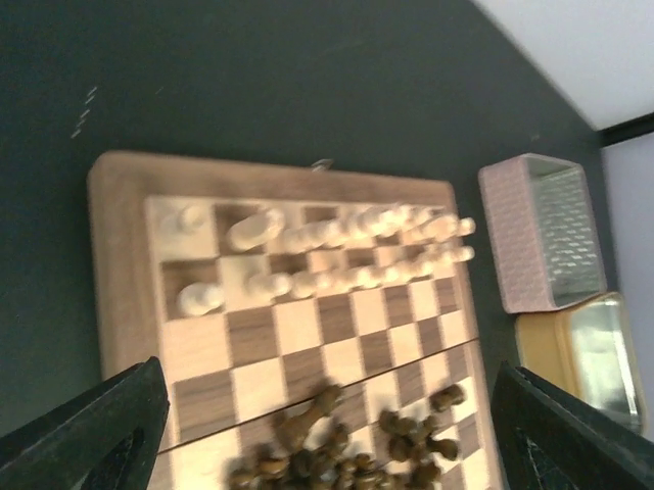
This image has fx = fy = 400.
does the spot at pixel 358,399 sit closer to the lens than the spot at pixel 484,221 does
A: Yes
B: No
A

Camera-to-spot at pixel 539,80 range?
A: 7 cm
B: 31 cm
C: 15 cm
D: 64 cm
D

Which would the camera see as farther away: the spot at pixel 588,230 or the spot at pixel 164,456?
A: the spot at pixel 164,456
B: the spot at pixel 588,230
B

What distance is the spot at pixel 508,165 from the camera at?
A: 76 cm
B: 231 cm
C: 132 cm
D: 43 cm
D

